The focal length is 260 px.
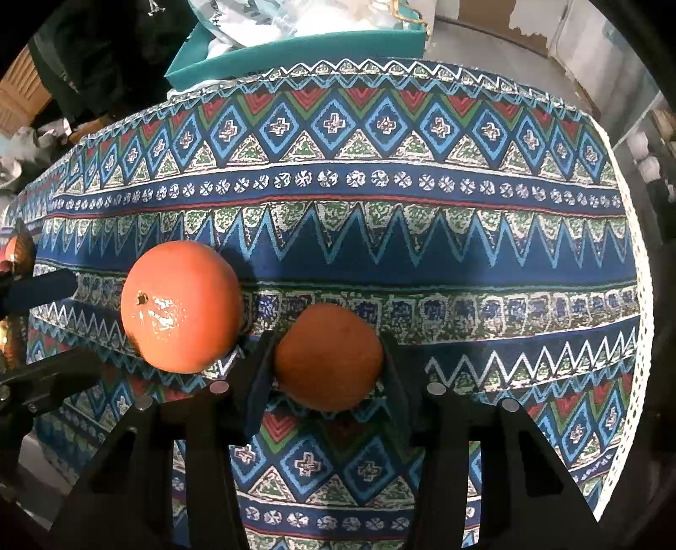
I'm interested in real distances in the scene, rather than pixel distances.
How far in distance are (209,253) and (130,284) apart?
4.4 centimetres

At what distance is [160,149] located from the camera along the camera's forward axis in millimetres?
161

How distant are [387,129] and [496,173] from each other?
76mm

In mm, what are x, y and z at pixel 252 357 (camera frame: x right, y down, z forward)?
(-28, 32, 93)

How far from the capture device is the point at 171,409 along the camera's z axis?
6.5 cm

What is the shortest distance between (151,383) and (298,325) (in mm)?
125

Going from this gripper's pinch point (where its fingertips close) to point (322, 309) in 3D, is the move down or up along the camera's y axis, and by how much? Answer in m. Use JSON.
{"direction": "up", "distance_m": 0.022}

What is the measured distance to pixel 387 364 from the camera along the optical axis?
9.4cm

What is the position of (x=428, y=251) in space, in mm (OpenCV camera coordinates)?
(55, -12, 134)

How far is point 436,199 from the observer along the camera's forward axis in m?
0.138

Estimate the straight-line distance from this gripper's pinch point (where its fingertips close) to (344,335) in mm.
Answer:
39

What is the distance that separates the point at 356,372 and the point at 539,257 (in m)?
0.132

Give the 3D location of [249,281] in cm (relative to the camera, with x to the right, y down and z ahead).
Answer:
(-4.4, 0.5, 14.3)

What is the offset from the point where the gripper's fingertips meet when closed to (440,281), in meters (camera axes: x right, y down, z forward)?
(0.059, -0.032, 0.000)

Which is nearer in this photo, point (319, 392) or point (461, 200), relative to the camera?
point (319, 392)

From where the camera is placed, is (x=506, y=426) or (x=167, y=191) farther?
(x=167, y=191)

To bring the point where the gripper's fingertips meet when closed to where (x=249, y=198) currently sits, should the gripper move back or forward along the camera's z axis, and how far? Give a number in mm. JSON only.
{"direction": "forward", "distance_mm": 23}

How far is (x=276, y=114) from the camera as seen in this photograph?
15.2 centimetres

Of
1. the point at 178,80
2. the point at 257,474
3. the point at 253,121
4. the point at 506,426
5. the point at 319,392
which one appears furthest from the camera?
the point at 178,80

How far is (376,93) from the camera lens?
143 millimetres

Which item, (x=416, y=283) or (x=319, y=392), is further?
(x=416, y=283)

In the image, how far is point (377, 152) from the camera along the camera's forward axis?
0.475ft

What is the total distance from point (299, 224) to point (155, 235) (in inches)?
4.30

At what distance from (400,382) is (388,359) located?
0.015 metres

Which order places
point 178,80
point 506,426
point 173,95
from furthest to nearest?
point 173,95 > point 178,80 > point 506,426

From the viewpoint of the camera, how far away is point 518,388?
0.349ft

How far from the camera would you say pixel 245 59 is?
0.229 meters
